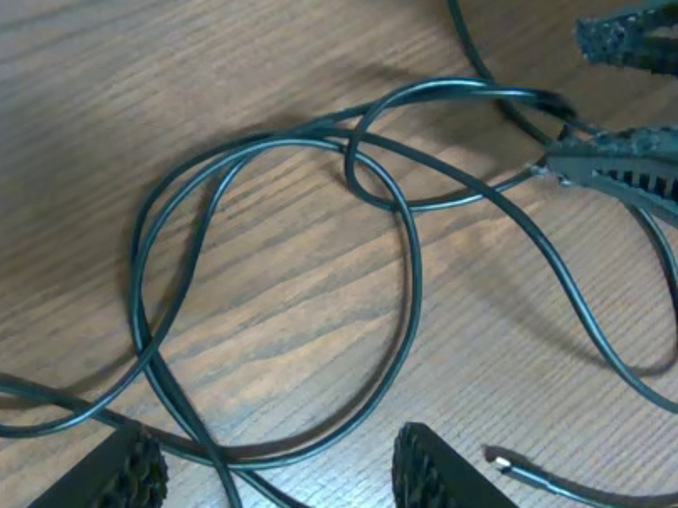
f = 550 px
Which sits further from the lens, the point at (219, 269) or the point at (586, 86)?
The point at (586, 86) sits farther back.

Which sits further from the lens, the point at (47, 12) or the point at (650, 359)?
The point at (650, 359) sits farther back.

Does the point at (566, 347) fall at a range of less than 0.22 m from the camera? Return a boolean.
false

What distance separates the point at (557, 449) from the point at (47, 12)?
They're about 0.322 m apart.

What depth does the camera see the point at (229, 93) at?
Somewhere near 0.266 m.

